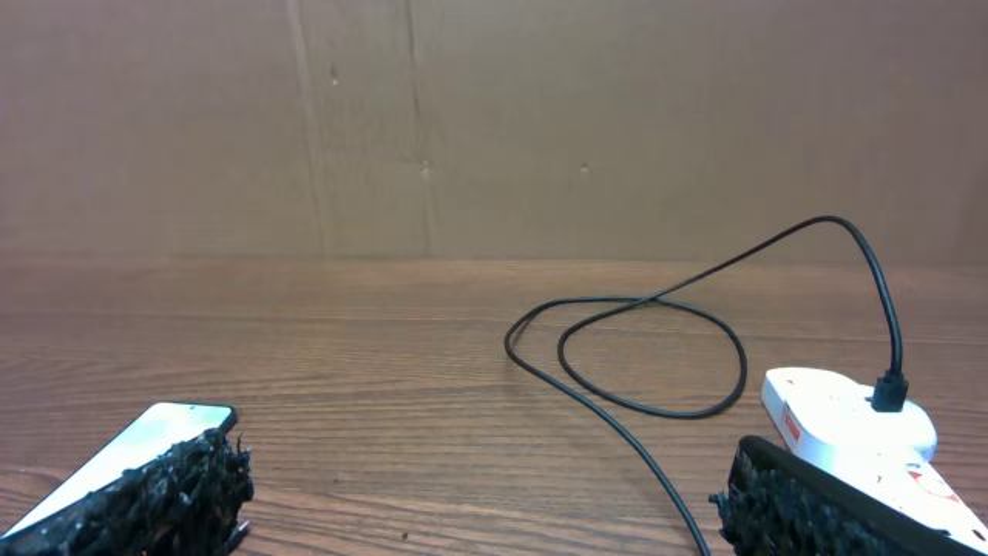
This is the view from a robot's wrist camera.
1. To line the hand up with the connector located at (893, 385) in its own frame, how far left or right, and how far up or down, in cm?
Right: 23.8 cm, down: 11.0 cm.
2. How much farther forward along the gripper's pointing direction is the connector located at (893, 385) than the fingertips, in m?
0.171 m.
